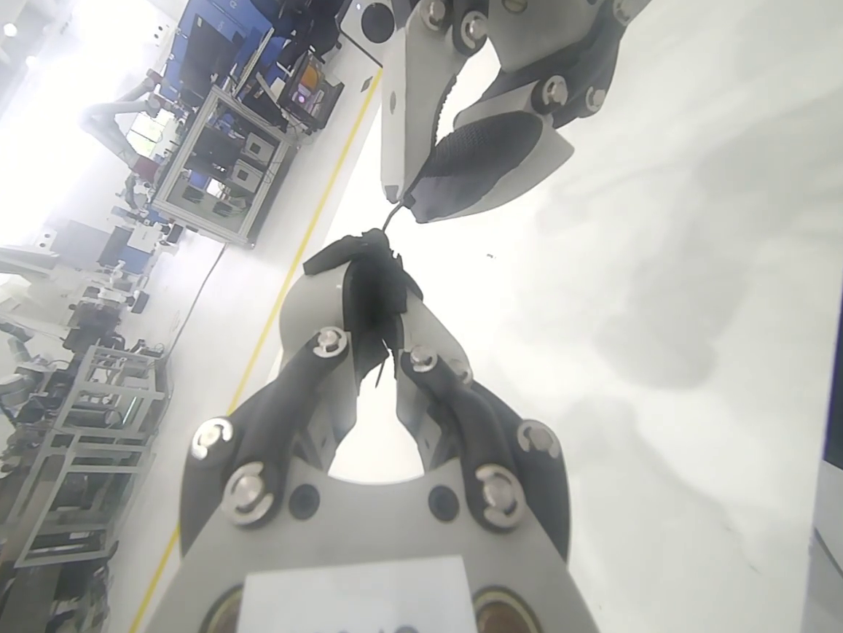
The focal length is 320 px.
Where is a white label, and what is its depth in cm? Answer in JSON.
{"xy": [406, 610], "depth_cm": 4.9}
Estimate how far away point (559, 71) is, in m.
0.126
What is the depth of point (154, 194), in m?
2.865
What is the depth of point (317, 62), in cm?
304.0
